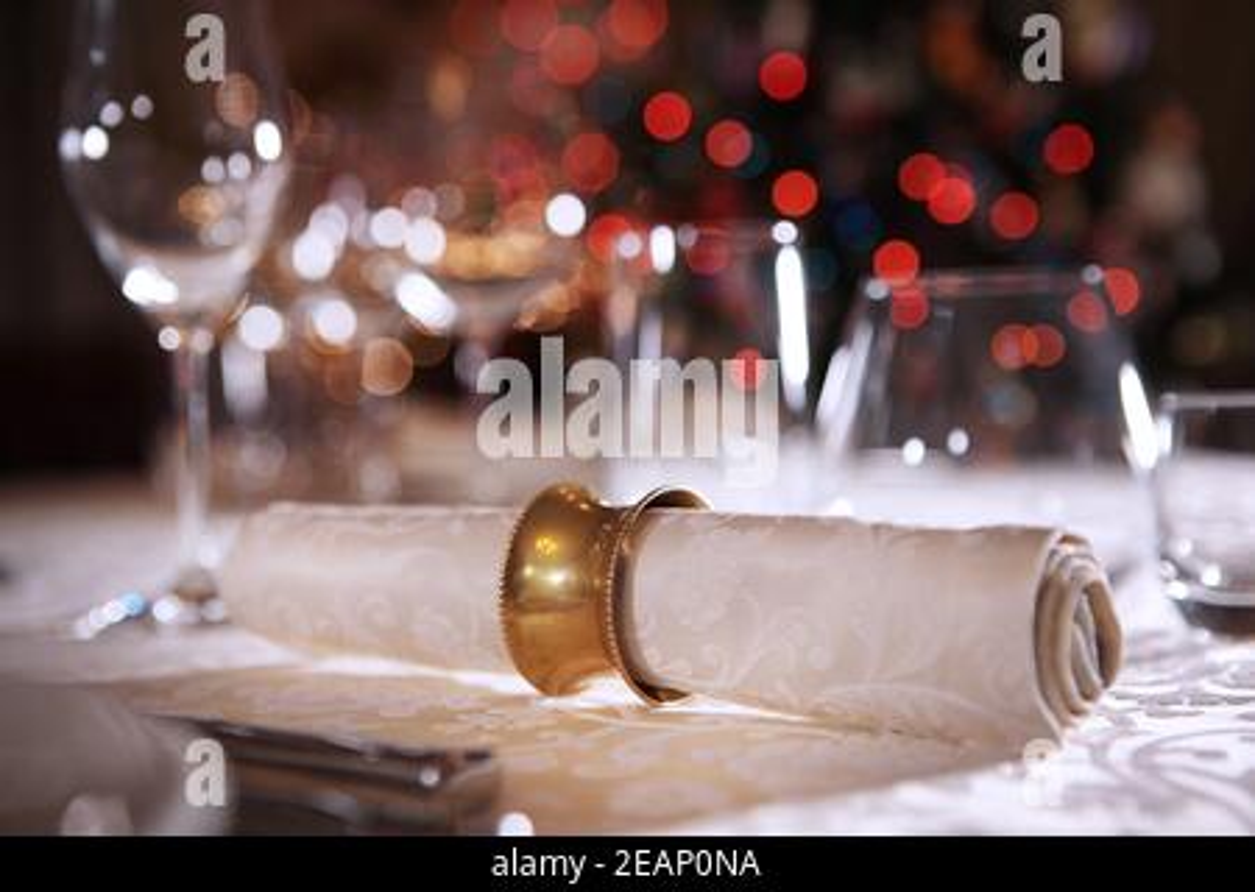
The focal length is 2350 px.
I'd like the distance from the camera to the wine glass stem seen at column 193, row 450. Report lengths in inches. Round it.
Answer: about 29in
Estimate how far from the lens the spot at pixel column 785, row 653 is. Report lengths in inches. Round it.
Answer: about 20in
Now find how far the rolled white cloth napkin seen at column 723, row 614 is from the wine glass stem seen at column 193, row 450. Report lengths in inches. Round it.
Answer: about 10in
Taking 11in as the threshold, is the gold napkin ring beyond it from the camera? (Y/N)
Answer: Y
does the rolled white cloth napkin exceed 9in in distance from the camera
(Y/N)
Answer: Y
